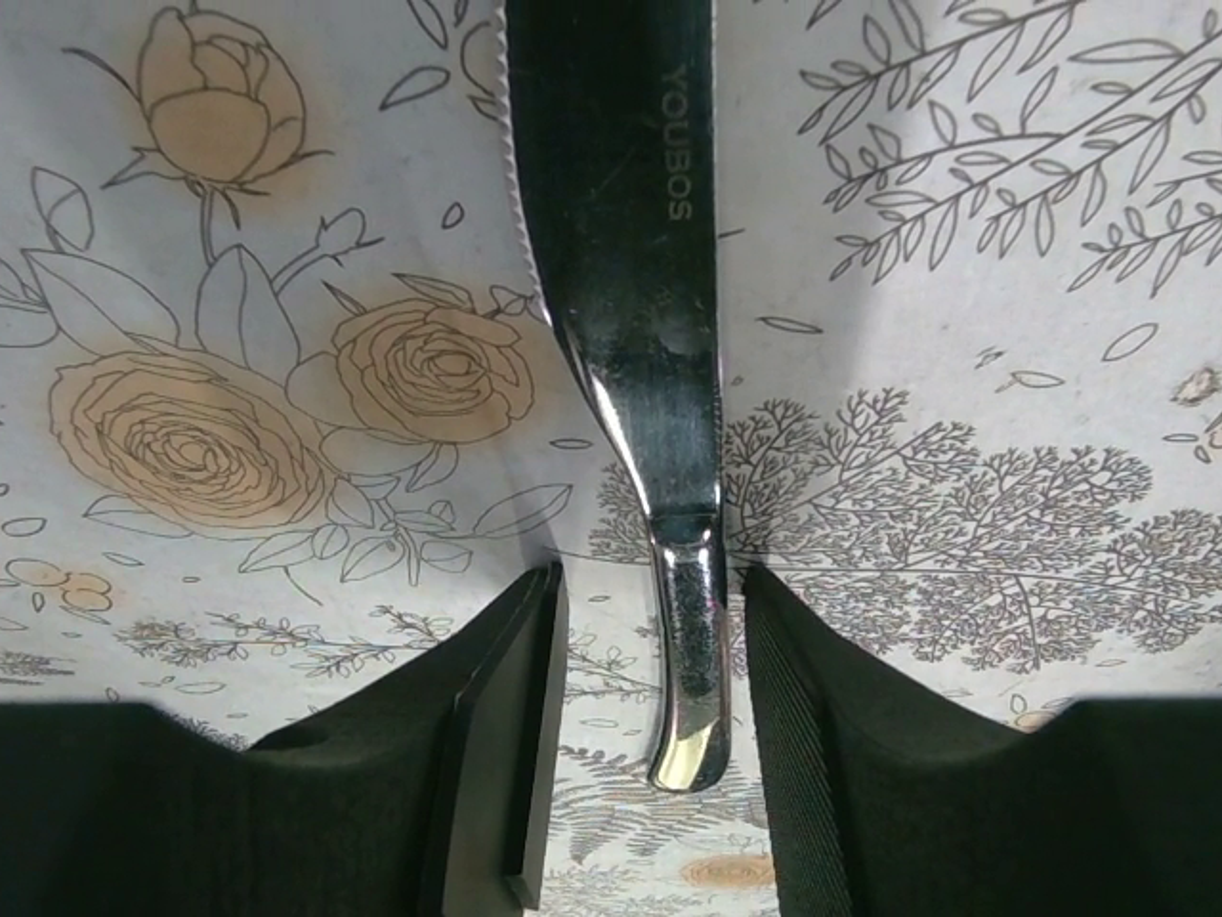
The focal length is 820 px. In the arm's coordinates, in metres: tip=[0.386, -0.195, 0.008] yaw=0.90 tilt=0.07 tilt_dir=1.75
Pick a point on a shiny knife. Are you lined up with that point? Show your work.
Shiny knife: at (606, 58)
Spot straight below the gripper: (650, 570)
Offset right in the picture ≈ -0.004 m
Offset up in the picture ≈ 0.092 m
Picture right, in the arm's axes = (cos(yaw), sin(yaw)) = (cos(0.90), sin(0.90)) = (0.622, 0.783)
Picture up, in the arm's axes = (-sin(yaw), cos(yaw)) = (-0.783, 0.622)
Move = offset right × picture right + offset up × picture up = -0.004 × (0.622, 0.783) + 0.092 × (-0.783, 0.622) = (-0.075, 0.054) m
New position = tip + move = (0.386, -0.195) + (-0.075, 0.054) = (0.311, -0.141) m
Distance to move = √((-0.075)² + 0.054²) = 0.092 m
Lined up (within 0.02 m)? 0.092 ≥ 0.02, so no
